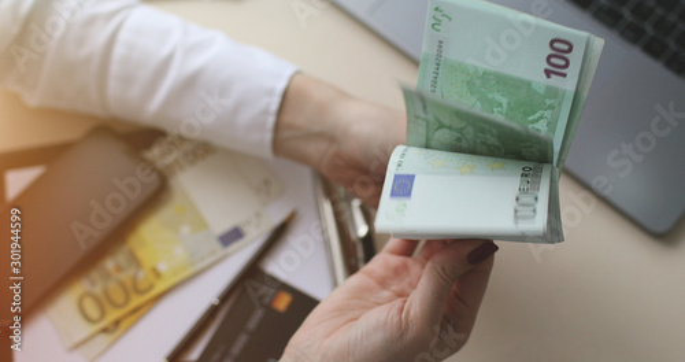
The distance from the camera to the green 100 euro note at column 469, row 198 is 14.9 inches.
